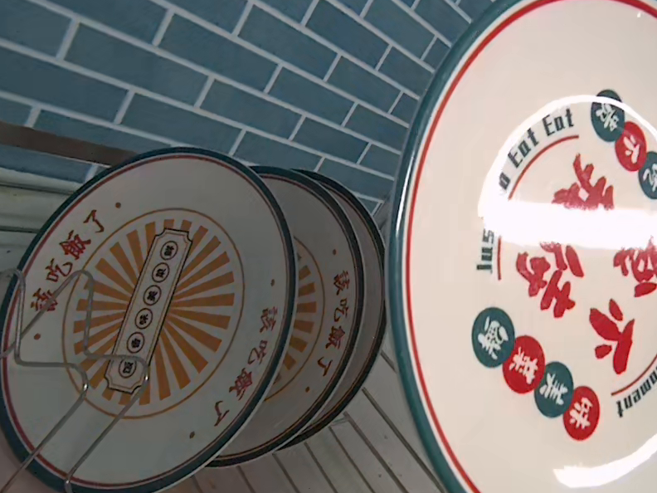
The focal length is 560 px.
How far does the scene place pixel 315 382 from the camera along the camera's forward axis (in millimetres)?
349

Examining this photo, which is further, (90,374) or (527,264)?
(90,374)

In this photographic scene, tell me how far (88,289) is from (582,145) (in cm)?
29.4

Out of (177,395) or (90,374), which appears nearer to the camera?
(177,395)

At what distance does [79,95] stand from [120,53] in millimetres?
51

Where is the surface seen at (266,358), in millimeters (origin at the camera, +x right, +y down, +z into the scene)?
(-27, 54, 302)

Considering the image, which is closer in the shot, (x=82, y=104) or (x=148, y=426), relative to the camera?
(x=148, y=426)

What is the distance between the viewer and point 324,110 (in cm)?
73.6

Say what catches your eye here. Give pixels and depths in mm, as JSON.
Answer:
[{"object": "prongs", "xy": [59, 364], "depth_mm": 362}]

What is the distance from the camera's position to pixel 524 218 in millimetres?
164

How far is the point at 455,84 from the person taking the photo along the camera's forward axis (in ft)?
0.490

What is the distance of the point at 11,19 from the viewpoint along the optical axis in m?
0.529

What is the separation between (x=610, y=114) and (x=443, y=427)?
0.380 ft

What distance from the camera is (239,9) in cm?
60.5

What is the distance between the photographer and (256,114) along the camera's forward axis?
68.9 cm

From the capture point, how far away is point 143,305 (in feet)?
1.153

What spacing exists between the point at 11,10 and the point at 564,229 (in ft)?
1.626

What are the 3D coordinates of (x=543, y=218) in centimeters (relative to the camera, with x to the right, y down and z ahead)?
(6.8, -0.8, 16.7)
